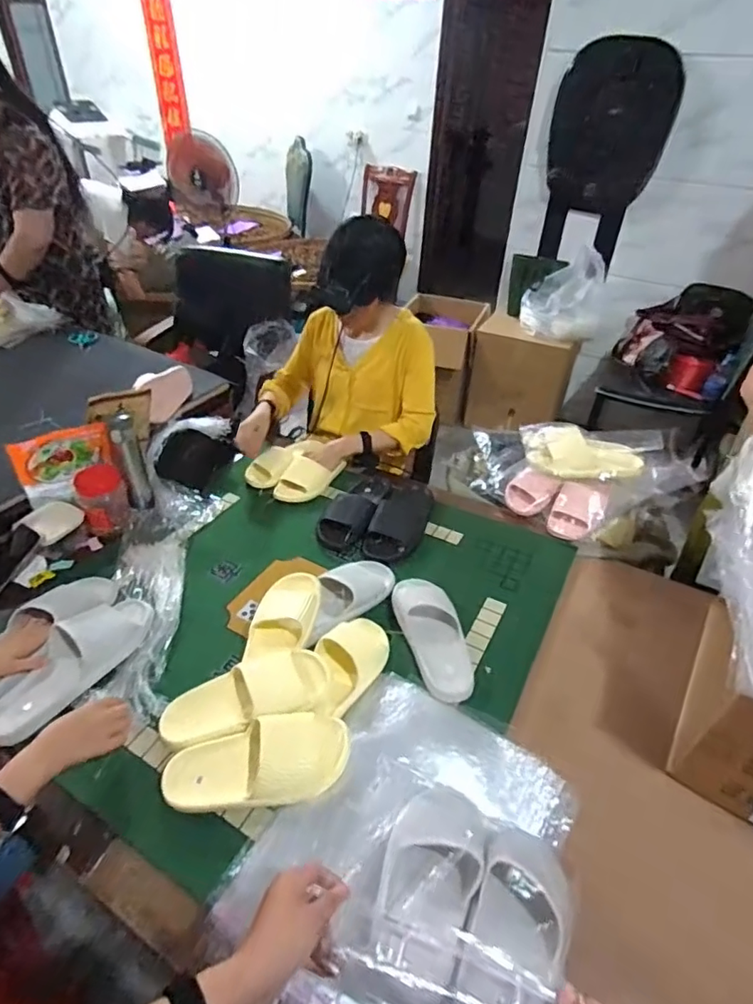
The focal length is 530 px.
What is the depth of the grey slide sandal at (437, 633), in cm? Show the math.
Edges: (408, 579), (463, 702)
Real size ≈ 23.1 cm
Size in pixels = √((463 − 408)² + (702 − 579)²) = 135 px
Distance = focal length × real size ÷ size in pixels = 530 × 23.1 ÷ 135 = 90.7 cm
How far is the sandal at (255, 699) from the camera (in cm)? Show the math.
Edges: (159, 720), (327, 676)
Real size ≈ 26.0 cm
Size in pixels = √((327 − 159)² + (720 − 676)²) = 174 px
Distance = focal length × real size ÷ size in pixels = 530 × 26.0 ÷ 174 = 79.2 cm
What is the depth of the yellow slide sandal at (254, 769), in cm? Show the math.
Edges: (162, 772), (349, 754)
Real size ≈ 25.7 cm
Size in pixels = √((349 − 162)² + (772 − 754)²) = 188 px
Distance = focal length × real size ÷ size in pixels = 530 × 25.7 ÷ 188 = 72.5 cm
